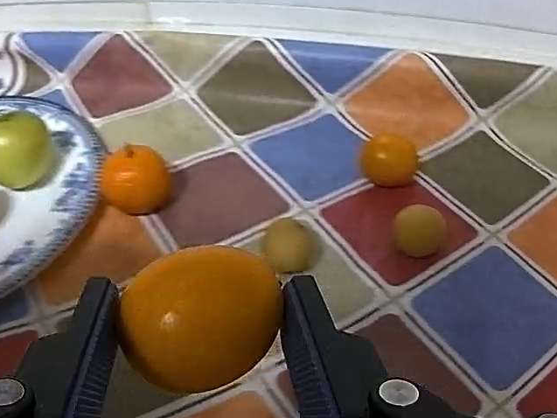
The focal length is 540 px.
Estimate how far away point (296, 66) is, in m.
0.372
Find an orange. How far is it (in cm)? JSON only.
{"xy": [198, 318], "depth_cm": 10.5}
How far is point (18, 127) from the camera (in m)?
0.318
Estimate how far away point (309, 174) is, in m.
0.326
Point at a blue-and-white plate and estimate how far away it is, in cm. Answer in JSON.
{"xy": [33, 224], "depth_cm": 30.2}
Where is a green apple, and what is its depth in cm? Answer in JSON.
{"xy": [14, 141], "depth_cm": 31.4}
